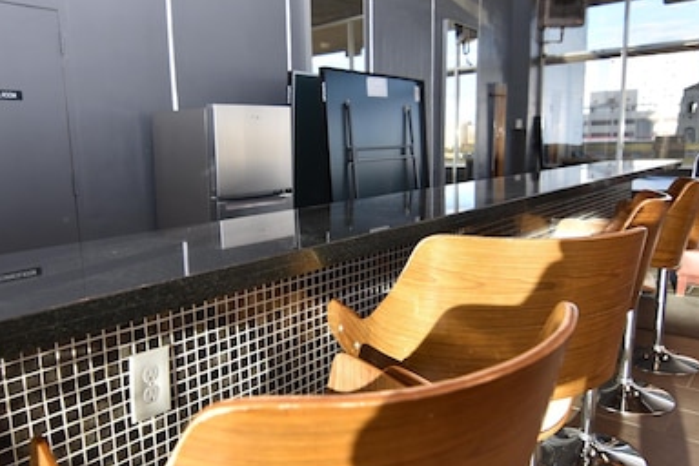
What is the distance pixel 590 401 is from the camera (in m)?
2.23

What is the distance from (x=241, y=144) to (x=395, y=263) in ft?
6.37

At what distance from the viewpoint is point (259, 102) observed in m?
4.35

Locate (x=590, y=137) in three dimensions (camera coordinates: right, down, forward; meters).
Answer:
(3.51, -1.40, 8.88)

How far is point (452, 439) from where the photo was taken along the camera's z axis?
54cm

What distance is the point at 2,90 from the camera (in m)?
2.82

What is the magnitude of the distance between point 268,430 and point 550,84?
915 centimetres

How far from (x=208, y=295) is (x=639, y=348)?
3.03 meters

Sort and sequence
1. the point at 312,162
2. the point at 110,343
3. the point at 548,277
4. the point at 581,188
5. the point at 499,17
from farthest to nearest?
the point at 499,17 → the point at 312,162 → the point at 581,188 → the point at 548,277 → the point at 110,343

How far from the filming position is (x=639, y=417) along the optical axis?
2540mm

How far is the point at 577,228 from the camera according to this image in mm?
2336

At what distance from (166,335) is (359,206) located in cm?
88

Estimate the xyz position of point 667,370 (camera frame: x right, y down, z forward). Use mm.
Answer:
(1553, 678, 3005)

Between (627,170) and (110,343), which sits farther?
(627,170)

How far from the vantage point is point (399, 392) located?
19.3 inches

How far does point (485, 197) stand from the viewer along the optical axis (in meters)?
2.02

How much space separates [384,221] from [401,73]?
4.57 m

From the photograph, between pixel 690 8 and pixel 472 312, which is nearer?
pixel 472 312

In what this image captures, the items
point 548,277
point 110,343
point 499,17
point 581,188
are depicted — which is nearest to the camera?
point 110,343

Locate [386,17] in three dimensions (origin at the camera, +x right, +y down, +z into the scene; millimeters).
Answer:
(335, -2034, 5548)

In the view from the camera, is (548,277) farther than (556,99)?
No

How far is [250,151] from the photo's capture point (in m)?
3.52

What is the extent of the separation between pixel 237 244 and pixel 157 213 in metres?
2.70
